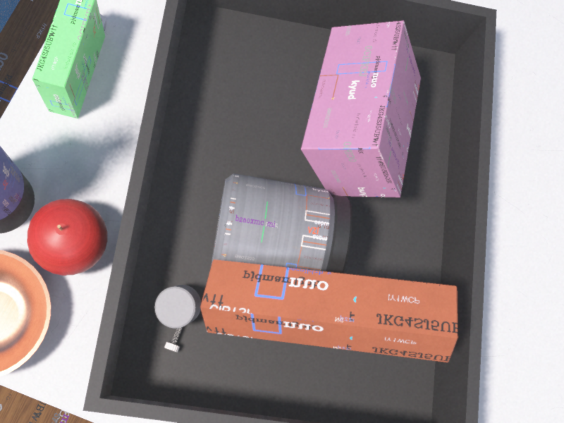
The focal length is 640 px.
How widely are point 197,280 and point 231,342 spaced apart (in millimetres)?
63

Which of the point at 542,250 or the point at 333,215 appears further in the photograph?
the point at 542,250

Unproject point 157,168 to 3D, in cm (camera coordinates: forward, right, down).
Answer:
(59.1, -11.5, -4.0)

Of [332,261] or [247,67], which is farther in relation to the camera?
[247,67]

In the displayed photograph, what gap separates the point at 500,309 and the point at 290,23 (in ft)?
1.140

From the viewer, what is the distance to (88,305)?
1.821 feet

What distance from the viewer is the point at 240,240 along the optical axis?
0.499 m

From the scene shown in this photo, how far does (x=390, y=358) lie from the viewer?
579mm

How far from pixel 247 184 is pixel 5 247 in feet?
0.727

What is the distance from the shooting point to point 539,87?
67.6cm

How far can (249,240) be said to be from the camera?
0.500 m

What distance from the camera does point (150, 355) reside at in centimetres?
54.9

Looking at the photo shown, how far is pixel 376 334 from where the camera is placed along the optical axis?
0.467m

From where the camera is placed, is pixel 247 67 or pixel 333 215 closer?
pixel 333 215

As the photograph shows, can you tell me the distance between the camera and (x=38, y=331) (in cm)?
52.5

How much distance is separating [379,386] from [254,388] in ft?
0.366

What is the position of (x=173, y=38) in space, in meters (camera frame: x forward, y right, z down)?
(0.565, -0.096, -0.152)

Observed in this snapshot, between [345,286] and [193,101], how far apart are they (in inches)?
9.69

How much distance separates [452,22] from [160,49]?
0.279m

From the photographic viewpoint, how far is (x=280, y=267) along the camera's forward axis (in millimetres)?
495

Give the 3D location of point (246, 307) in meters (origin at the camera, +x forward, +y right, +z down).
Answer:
(0.475, -0.026, 0.071)
